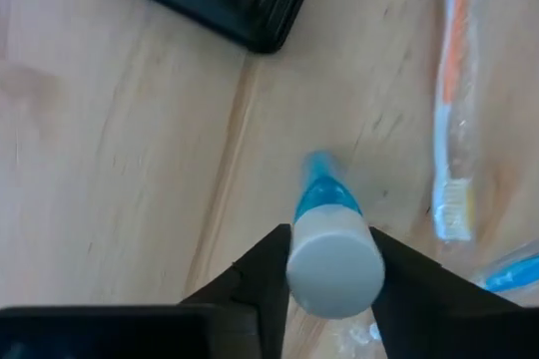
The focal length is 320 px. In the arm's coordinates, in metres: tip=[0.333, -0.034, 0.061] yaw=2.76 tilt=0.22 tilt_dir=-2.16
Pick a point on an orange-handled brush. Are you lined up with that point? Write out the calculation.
Orange-handled brush: pixel (442, 132)
Going straight down, the gripper lands at: (327, 239)
Error right in the image ≈ 0.058 m
Error up in the image ≈ 0.037 m
Image right, in the arm's axes = (cos(yaw), sin(yaw)) = (cos(2.76), sin(2.76)) = (-0.928, 0.372)
Image up, in the arm's axes = (-sin(yaw), cos(yaw)) = (-0.372, -0.928)
Move = error right × image right + error up × image up = 0.058 × (-0.928, 0.372) + 0.037 × (-0.372, -0.928) = (-0.068, -0.013) m
New position = tip + move = (0.333, -0.034) + (-0.068, -0.013) = (0.265, -0.047) m
Length of the move = √((-0.068)² + (-0.013)²) = 0.069 m
Lined up (within 0.02 m)? 0.069 ≥ 0.02, so no
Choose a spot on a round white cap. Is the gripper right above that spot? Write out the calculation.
Round white cap: pixel (334, 268)
Going straight down, the gripper lands at: (327, 239)
Error right in the image ≈ -0.004 m
Error up in the image ≈ 0.006 m, after correcting for the viewing angle (in raw pixels, the point is below the landing spot)
Image right, in the arm's axes = (cos(yaw), sin(yaw)) = (cos(2.76), sin(2.76)) = (-0.928, 0.372)
Image up, in the arm's axes = (-sin(yaw), cos(yaw)) = (-0.372, -0.928)
Move = error right × image right + error up × image up = -0.004 × (-0.928, 0.372) + 0.006 × (-0.372, -0.928) = (0.001, -0.007) m
New position = tip + move = (0.333, -0.034) + (0.001, -0.007) = (0.334, -0.041) m
Length of the move = √(0.001² + (-0.007)²) = 0.007 m
Lined up (within 0.02 m)? 0.007 < 0.02, so yes
